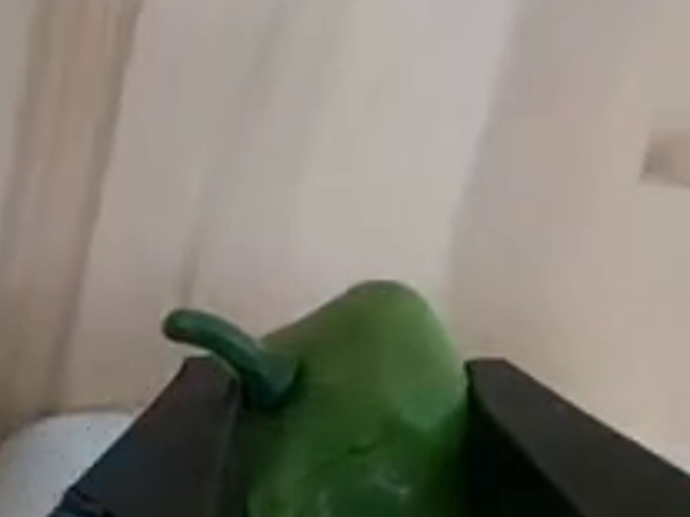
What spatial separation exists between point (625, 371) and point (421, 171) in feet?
0.28

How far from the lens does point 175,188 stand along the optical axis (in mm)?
269

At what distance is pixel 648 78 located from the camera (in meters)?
0.30

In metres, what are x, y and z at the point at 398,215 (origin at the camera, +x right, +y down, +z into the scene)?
(0.013, -0.011, 0.287)

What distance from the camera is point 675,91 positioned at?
300mm

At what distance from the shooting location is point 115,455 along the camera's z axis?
82mm

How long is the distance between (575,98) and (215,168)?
0.10 meters

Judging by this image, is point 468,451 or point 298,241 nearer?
point 468,451

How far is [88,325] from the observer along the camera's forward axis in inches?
10.69

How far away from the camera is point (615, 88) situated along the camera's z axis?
0.29 metres

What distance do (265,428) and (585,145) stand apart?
213mm

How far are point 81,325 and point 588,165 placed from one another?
0.14 m

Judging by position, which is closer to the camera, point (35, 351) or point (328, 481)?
point (328, 481)

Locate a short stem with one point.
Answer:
(231, 348)

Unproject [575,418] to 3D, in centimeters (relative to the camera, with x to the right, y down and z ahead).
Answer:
(1.9, 1.3, 9.4)

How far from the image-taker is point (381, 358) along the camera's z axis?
0.10 meters

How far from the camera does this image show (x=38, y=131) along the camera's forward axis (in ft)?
0.84

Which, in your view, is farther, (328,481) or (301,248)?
(301,248)
